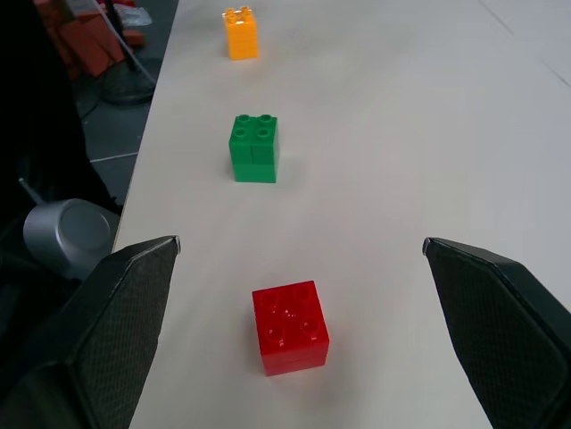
Of the green cube at column 252, row 148 and the orange-yellow cube at column 240, row 33, the one nearer the lens is the green cube.
Of the red cube at column 289, row 327 and the point at column 507, row 362, the one nearer the lens is the point at column 507, row 362.
Of the point at column 305, row 181 and the point at column 311, row 386, the one nearer the lens is the point at column 311, row 386.
Of the point at column 355, row 340 and the point at column 151, row 354, the one nearer the lens is the point at column 151, row 354.
Of the point at column 447, row 249 and the point at column 293, row 383, the one nearer the lens is the point at column 447, row 249.
The actual distance between the orange-yellow cube at column 240, row 33 and the red cube at column 289, row 327 is close to 30.4 cm.
The distance of the green cube at column 252, row 148 from the point at column 151, row 354 is about 17.1 cm.
